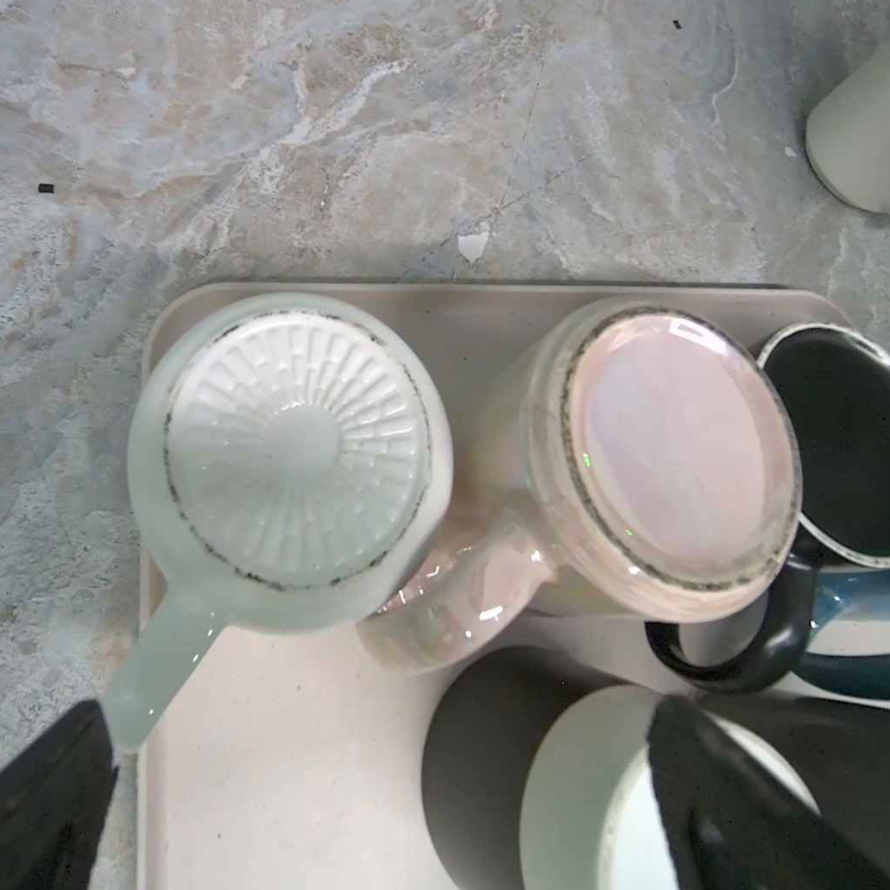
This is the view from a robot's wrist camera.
<question>Tell me if the pale green mug at (295, 458) is on the right or left side of the gripper as shown in the photo.</question>
<answer>left</answer>
<question>Please indicate whether the robot's gripper is to the left or right of the pink mug at (673, 449) in the image.</question>
<answer>left</answer>
<question>After a forward step of 40 mm, would the gripper's fingertips sit beyond the black mug at (852, 449)?</question>
<answer>No.</answer>
<question>Does the black mug at (852, 449) lie to the left of the claw here?</question>
<answer>No.</answer>
